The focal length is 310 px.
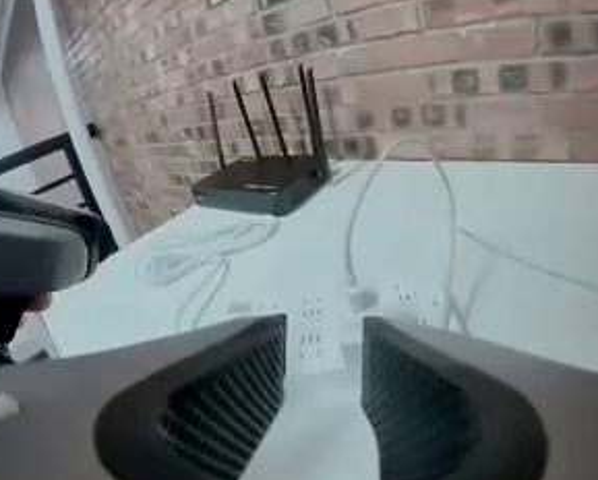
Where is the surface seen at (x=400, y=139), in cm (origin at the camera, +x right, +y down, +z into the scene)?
(19.7, -19.1, 55.9)

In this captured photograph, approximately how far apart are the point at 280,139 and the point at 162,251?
1.093 feet

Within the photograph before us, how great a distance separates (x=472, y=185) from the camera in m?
0.43

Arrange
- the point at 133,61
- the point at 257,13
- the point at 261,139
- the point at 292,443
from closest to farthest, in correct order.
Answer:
the point at 292,443
the point at 257,13
the point at 261,139
the point at 133,61

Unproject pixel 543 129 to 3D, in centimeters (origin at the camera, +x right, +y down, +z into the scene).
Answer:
(39.4, -16.2, 39.2)

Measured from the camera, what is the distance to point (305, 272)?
14.61 inches

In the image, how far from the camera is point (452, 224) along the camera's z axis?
1.195 feet

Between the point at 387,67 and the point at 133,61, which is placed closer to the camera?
the point at 387,67

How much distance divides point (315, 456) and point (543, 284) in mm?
241

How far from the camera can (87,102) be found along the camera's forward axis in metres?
1.47

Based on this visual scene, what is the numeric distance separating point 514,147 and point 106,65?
1.53m

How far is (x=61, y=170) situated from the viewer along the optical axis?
1.52 meters

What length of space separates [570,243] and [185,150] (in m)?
1.10

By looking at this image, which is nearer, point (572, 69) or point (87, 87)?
point (572, 69)

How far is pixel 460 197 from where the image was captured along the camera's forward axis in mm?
413

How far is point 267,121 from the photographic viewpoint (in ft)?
2.43

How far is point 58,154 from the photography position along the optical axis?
4.842 ft

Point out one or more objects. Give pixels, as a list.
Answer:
- strip (317, 315)
